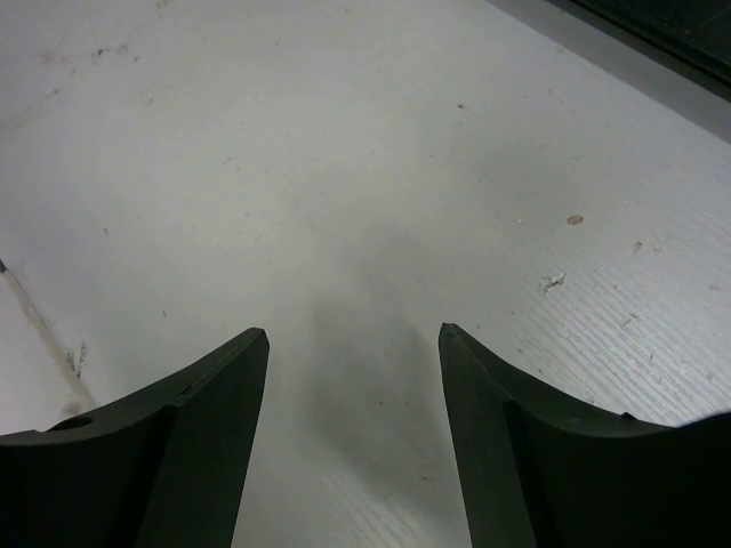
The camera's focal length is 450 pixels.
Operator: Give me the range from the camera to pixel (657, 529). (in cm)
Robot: Approximately 4.4 centimeters.
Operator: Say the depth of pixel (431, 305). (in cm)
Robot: Approximately 18.3 centimeters.
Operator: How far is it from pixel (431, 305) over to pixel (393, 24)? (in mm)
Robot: Approximately 139 millimeters.
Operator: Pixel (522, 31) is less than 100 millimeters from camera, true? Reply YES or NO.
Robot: NO.
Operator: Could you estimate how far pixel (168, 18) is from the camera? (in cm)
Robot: Approximately 25.0 centimeters.
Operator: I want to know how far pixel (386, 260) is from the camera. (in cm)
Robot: Approximately 19.1 centimeters.
